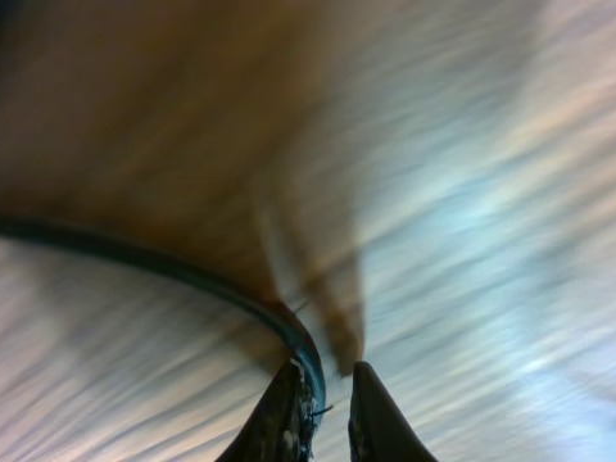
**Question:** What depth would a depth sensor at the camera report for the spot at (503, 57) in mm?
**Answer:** The estimated depth of the spot at (503, 57) from the camera is 58 mm.

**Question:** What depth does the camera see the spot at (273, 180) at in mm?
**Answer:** From the lens, the spot at (273, 180) is about 68 mm away.

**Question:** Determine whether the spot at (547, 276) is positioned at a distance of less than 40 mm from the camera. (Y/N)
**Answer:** N.

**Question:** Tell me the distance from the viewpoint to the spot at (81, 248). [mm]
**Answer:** The distance from the camera to the spot at (81, 248) is 73 mm.

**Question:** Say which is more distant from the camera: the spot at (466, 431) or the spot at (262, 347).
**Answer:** Given the spot at (466, 431) and the spot at (262, 347), the farther one from the lens is the spot at (466, 431).

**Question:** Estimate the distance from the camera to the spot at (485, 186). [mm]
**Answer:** From the look of it, the spot at (485, 186) is 71 mm from the camera.

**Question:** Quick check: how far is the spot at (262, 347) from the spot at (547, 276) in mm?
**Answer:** The direct distance between the spot at (262, 347) and the spot at (547, 276) works out to 63 mm.

